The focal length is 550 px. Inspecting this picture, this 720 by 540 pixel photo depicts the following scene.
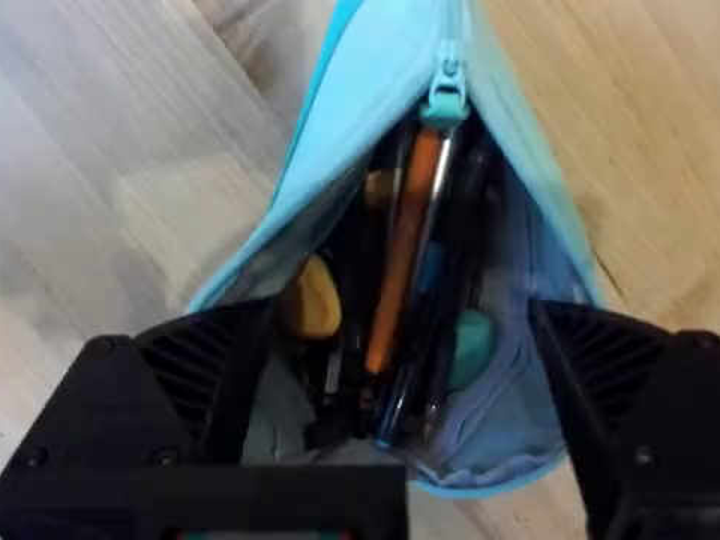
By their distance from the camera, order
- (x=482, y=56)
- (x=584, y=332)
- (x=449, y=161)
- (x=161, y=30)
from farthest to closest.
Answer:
(x=161, y=30), (x=449, y=161), (x=482, y=56), (x=584, y=332)

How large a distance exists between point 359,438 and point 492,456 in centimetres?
6.1

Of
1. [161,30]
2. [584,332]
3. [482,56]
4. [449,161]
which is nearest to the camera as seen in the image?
[584,332]

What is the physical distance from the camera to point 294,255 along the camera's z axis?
0.23m

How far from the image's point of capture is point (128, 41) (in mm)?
265

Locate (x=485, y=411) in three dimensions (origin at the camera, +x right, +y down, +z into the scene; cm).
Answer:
(5.4, 6.1, 23.3)

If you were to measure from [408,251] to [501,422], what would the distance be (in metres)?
0.08

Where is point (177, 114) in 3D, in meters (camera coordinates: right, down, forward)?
(-0.087, -0.074, 0.268)

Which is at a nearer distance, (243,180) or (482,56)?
(482,56)

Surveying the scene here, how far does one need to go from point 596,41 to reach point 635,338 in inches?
7.43

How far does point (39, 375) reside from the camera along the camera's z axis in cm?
28.0

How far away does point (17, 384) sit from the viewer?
28.1 centimetres

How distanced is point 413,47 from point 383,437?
0.530 ft

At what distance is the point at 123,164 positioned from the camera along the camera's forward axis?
27.1cm

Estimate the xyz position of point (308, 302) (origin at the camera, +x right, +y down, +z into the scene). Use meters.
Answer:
(-0.022, 0.014, 0.242)

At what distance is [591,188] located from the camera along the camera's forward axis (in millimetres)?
272

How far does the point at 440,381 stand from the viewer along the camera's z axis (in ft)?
0.78

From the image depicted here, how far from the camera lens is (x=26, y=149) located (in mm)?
270

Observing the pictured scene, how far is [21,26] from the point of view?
264 mm

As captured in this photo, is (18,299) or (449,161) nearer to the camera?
(449,161)

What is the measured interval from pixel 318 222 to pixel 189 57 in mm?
111

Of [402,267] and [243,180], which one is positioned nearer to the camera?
[402,267]

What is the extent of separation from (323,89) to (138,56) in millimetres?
98
